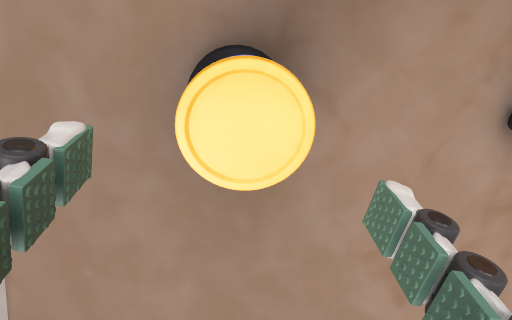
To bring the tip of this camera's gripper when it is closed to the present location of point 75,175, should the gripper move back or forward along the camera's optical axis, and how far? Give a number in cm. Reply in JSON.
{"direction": "back", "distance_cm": 2.3}

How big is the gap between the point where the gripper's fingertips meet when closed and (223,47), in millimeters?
115

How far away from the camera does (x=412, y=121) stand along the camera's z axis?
265 mm

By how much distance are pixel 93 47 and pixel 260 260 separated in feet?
0.69

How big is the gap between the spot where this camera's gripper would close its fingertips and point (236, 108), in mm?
46

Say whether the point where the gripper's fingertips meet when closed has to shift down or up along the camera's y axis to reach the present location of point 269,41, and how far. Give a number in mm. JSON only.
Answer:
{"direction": "up", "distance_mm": 85}

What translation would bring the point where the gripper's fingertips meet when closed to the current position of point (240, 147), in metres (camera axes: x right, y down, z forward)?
(-0.001, -0.014, 0.042)

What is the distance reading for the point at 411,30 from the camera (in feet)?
0.78

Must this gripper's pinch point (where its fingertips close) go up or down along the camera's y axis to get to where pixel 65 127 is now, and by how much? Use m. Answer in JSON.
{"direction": "up", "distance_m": 0.019}

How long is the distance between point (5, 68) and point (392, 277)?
0.35 meters

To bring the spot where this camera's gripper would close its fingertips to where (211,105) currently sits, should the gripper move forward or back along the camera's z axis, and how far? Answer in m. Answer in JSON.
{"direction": "forward", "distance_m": 0.031}

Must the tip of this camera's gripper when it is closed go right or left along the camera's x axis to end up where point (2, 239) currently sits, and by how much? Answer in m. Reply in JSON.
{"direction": "left", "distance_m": 0.055}

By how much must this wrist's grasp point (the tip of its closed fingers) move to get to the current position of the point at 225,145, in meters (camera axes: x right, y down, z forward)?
(-0.009, -0.015, 0.041)

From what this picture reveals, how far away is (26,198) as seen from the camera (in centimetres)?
9.7

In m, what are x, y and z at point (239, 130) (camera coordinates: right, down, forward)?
(-0.009, -0.015, 0.187)

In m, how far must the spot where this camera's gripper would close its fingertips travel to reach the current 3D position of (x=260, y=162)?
0.05

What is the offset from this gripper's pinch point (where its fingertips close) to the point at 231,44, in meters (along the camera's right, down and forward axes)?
(-0.009, -0.083, 0.087)

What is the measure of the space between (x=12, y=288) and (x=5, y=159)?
282 millimetres

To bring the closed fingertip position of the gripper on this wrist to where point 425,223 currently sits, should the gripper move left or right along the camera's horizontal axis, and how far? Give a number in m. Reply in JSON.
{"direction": "right", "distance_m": 0.066}

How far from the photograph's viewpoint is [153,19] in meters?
0.23
